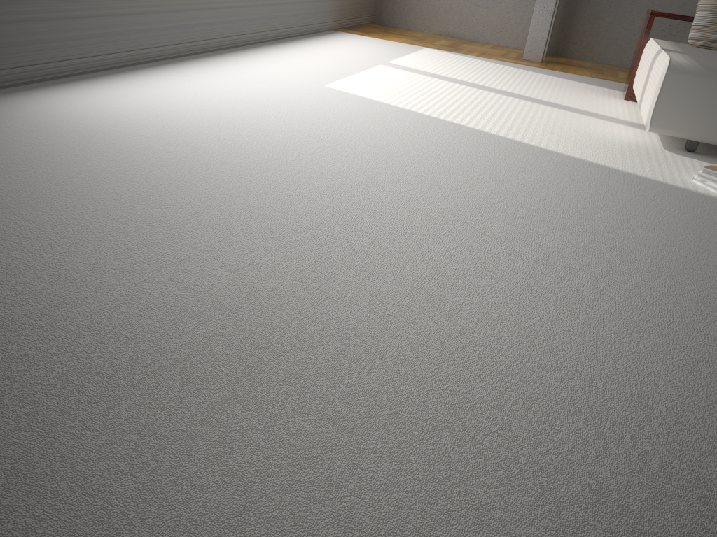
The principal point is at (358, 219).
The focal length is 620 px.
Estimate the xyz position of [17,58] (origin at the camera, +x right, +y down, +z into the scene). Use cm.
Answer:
(-171, -81, 311)

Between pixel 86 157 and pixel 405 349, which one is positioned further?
pixel 86 157

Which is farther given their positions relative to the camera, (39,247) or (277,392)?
(39,247)

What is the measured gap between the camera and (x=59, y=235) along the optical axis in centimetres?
178

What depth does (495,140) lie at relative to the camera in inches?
134

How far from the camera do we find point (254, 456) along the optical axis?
1120 mm

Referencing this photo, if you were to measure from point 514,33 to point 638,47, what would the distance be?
8.39ft

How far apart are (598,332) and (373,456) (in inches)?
32.2

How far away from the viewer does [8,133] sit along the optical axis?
8.19 ft

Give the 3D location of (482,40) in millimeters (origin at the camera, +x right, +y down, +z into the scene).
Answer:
(1542, -2214, 7681)

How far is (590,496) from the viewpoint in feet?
3.73

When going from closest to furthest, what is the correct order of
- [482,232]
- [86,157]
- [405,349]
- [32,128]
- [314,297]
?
1. [405,349]
2. [314,297]
3. [482,232]
4. [86,157]
5. [32,128]

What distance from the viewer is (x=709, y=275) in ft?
6.92

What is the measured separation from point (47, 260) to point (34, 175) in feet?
2.08

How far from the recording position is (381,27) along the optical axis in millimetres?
7735

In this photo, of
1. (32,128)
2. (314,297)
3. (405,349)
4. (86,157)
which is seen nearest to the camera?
(405,349)

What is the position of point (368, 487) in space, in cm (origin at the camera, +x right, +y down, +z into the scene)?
(2, 47, 109)

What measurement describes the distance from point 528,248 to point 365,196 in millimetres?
642

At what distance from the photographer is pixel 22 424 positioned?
112 centimetres

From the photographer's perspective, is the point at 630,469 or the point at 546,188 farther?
the point at 546,188

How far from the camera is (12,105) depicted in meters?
2.83

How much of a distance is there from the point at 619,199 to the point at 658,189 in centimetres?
36

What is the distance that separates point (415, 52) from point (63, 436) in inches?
216
